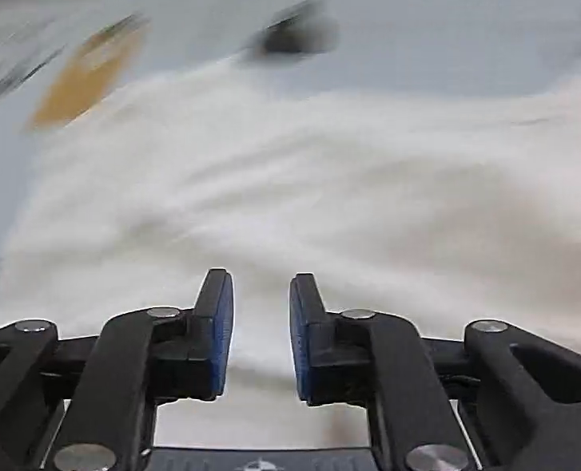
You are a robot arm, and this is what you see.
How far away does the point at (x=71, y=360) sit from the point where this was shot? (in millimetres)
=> 85 mm.
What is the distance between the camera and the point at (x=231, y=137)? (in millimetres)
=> 393 mm.
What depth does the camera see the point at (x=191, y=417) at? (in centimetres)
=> 29.0 cm.
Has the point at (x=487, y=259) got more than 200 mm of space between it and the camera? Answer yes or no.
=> Yes.
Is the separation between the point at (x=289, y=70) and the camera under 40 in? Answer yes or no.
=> Yes.
